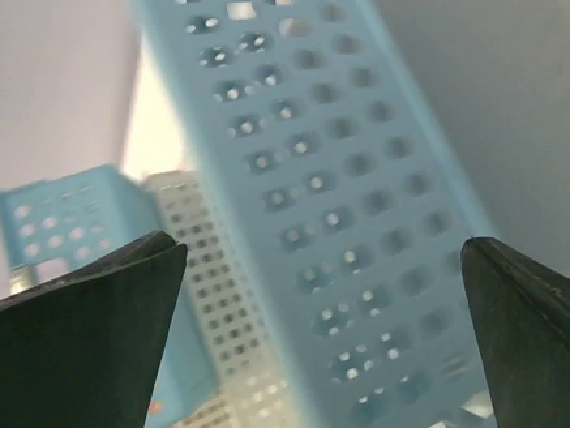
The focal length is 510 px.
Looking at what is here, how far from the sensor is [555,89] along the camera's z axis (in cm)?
22.8

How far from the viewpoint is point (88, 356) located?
9.7 centimetres

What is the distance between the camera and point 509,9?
0.236 metres

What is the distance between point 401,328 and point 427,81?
16.7cm

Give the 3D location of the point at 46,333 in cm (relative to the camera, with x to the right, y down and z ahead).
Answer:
(-3.7, 1.8, 8.4)

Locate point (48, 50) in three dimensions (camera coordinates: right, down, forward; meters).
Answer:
(-0.290, -0.202, 0.640)

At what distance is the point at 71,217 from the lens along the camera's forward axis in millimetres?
377

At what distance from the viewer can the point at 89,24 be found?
0.632 m

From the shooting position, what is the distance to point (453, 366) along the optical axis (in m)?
0.179

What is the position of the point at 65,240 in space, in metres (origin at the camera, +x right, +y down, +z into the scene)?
(-0.153, 0.018, 0.374)

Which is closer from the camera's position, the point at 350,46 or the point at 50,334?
the point at 50,334

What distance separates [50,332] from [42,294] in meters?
0.013

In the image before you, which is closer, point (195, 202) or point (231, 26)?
point (231, 26)

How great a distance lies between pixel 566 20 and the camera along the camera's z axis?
0.705 feet

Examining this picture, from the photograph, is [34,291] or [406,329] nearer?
[34,291]

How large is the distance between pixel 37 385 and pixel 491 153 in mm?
244

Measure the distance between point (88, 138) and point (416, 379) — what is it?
2.468 feet

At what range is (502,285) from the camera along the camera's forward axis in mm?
113

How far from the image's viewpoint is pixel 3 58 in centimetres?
62.2

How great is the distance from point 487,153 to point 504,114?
24mm

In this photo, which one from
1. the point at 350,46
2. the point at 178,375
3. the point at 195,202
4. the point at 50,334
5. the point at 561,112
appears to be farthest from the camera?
the point at 195,202

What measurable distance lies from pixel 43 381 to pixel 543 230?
23.9 cm

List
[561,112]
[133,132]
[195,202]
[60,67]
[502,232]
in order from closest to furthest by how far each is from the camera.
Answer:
[561,112]
[502,232]
[195,202]
[60,67]
[133,132]
